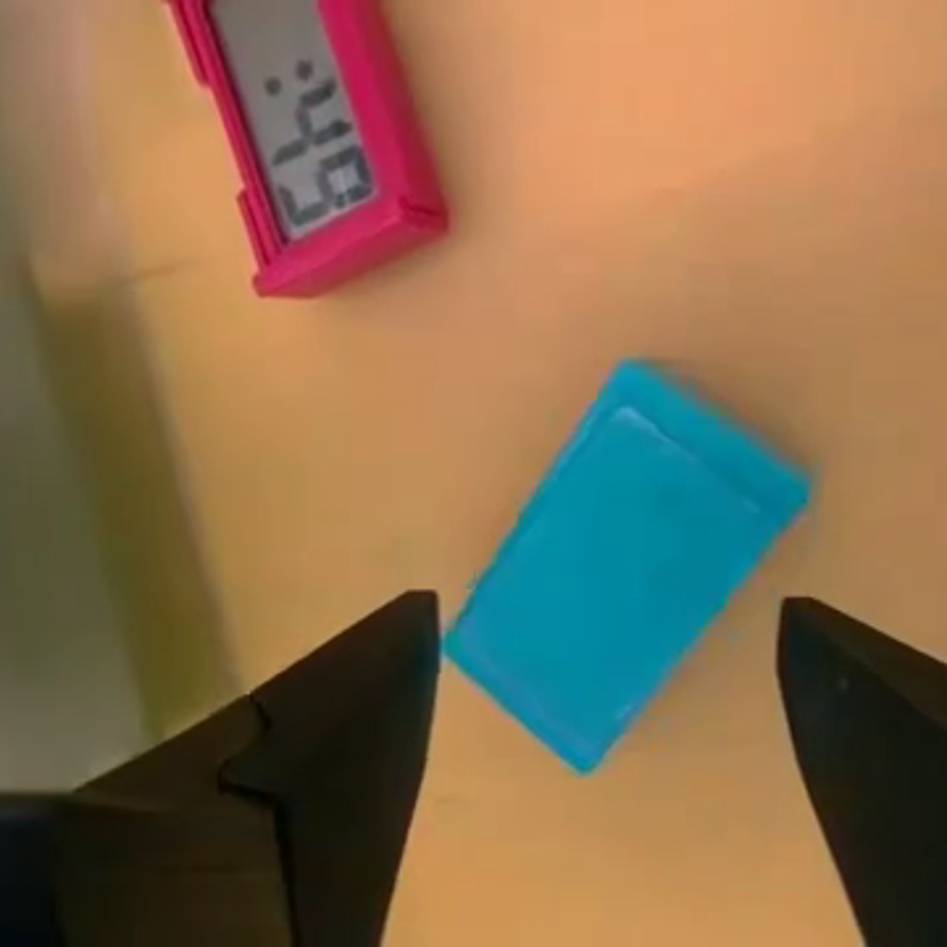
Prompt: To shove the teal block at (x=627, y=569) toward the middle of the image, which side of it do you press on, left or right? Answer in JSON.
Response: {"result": "right"}

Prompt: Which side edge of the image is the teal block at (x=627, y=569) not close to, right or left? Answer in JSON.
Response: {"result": "left"}

